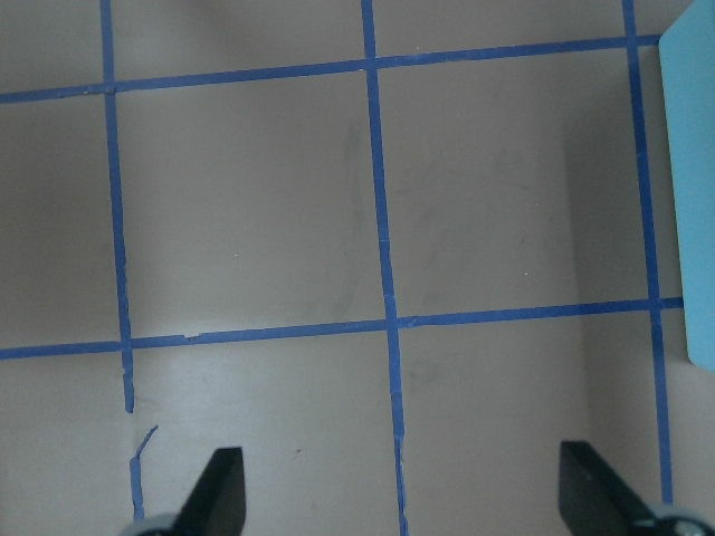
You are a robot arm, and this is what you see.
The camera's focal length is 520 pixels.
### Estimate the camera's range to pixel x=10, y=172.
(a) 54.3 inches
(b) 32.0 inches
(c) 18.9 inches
(c) 18.9 inches

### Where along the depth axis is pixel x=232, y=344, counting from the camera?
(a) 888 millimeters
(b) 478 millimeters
(b) 478 millimeters

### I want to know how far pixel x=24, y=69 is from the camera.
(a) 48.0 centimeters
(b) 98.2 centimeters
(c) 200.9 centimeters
(a) 48.0 centimeters

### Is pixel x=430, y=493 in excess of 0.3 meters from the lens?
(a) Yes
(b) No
(a) Yes

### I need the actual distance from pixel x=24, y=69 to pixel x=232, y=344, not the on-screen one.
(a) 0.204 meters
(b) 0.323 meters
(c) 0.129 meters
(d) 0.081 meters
(b) 0.323 meters

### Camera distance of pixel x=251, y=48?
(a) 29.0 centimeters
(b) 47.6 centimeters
(b) 47.6 centimeters

